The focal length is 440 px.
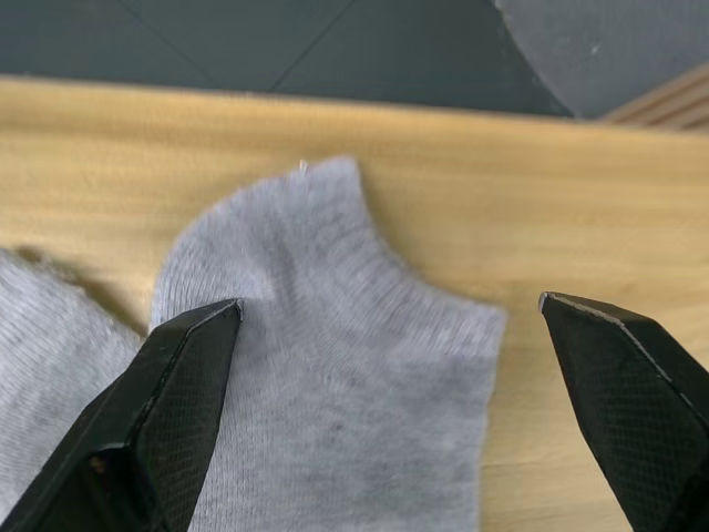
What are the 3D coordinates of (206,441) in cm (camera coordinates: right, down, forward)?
(-2.7, 3.3, 7.9)

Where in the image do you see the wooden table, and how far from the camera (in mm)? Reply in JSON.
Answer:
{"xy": [532, 198], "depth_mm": 116}

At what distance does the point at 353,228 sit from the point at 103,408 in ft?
0.200

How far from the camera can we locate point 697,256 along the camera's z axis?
0.127 m

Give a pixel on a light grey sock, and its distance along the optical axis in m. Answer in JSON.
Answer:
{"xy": [342, 377], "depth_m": 0.104}

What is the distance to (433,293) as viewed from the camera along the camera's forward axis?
106 millimetres

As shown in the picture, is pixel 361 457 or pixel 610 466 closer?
pixel 610 466

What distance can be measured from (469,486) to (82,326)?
0.100 meters

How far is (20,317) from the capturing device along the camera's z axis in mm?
90

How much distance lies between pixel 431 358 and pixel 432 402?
0.012 meters

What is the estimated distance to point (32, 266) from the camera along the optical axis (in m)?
0.094

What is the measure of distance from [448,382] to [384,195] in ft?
0.163

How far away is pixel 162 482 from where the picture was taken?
6.3 centimetres

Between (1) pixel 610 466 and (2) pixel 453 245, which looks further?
(2) pixel 453 245

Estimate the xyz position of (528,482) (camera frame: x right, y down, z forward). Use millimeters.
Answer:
(47, 59, 113)

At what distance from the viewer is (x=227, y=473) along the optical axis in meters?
0.099

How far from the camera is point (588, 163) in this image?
0.393 ft

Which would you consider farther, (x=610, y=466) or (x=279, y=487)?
(x=279, y=487)

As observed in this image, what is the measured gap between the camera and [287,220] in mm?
99
